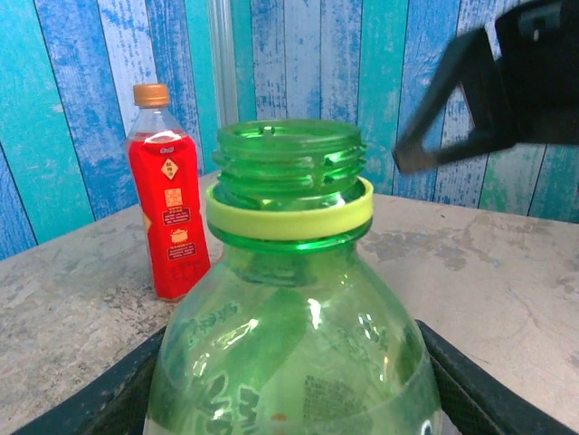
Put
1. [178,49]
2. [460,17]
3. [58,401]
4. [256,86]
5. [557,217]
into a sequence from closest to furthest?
[58,401], [460,17], [557,217], [178,49], [256,86]

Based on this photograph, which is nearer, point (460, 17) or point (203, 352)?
point (203, 352)

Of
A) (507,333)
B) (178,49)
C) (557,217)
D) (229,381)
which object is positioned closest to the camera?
(229,381)

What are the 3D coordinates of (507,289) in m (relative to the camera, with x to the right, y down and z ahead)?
(0.242, 0.080, 0.391)

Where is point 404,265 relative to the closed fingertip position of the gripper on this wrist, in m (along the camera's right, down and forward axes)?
(0.142, 0.026, 0.348)

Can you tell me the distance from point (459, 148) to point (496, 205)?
551 mm

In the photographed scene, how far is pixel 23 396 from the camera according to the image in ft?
0.90

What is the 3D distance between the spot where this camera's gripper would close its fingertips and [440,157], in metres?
0.12

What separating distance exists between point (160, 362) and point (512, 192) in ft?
2.29

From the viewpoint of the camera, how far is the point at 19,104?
475mm

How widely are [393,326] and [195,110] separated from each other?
77.8 cm

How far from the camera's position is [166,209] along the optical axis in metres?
0.34

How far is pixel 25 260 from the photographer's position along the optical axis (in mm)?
465

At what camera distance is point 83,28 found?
53.4 cm

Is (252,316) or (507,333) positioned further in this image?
(507,333)

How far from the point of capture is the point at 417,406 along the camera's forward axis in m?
0.06

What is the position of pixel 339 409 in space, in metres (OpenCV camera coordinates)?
(0.008, 0.031, 0.057)

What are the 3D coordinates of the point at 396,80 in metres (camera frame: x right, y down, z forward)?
(0.194, -0.252, 0.645)

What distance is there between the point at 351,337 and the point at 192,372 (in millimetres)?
30

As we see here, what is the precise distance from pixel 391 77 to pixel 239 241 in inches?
26.35

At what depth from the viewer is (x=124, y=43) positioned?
0.59m

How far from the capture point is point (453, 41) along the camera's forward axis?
6.92 inches

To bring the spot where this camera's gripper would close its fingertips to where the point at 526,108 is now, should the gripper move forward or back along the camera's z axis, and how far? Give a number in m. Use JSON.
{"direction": "forward", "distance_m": 0.087}

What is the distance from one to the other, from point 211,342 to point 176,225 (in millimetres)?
302

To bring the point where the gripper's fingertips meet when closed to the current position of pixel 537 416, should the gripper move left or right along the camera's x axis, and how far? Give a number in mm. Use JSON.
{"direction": "right", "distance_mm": 37}

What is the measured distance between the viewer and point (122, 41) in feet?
1.94

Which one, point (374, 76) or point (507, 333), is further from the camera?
point (374, 76)
